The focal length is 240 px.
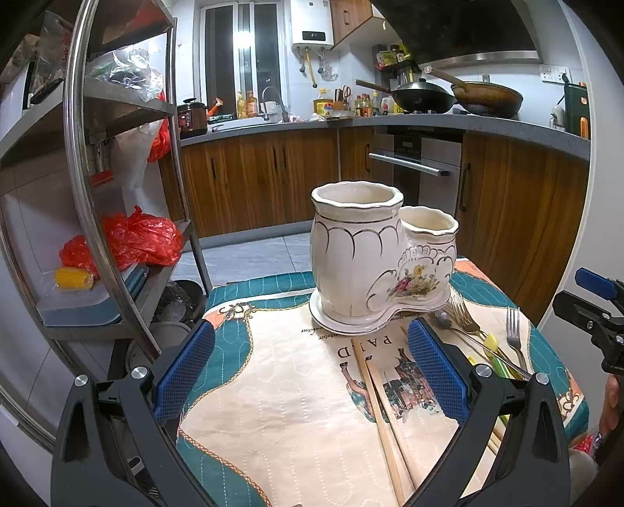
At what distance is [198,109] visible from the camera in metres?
1.292

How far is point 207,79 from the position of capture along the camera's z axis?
61.72 inches

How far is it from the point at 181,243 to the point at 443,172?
81.6cm

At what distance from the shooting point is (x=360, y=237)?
193 millimetres

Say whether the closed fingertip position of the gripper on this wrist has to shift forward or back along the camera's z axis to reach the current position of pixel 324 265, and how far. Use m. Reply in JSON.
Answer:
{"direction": "forward", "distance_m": 0.086}

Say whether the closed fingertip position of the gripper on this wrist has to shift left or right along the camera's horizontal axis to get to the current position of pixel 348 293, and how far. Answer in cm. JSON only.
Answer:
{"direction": "right", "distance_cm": 3.6}

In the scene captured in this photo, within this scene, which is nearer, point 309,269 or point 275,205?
point 309,269

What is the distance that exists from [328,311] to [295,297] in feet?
0.228

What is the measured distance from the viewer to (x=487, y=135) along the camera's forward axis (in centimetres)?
44.4

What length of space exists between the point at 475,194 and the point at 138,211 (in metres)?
0.949

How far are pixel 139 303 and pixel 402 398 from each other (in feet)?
1.565

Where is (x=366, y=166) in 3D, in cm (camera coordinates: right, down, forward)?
(30.4, -47.8, 120.1)

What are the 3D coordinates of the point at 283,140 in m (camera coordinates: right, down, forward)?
(-0.162, -0.736, 1.406)

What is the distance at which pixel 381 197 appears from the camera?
22.9 cm

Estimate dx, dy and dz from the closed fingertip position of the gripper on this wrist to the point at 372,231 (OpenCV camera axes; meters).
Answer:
(0.052, -0.055, 0.061)

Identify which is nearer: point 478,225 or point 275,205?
point 478,225

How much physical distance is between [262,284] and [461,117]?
2.182 ft

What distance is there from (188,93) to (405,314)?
2.058 m

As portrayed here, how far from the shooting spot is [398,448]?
138 mm

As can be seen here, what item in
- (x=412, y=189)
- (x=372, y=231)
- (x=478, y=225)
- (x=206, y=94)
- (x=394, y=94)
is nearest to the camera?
(x=372, y=231)

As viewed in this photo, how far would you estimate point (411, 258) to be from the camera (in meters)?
0.223

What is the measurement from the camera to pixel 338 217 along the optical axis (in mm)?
194

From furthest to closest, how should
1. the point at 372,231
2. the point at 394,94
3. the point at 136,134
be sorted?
the point at 394,94
the point at 136,134
the point at 372,231

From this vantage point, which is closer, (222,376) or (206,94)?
(222,376)

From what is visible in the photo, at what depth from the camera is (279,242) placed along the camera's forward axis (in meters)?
1.648

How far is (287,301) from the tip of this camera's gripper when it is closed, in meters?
0.184

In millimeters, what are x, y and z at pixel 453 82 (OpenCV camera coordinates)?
(496, -596, 549)
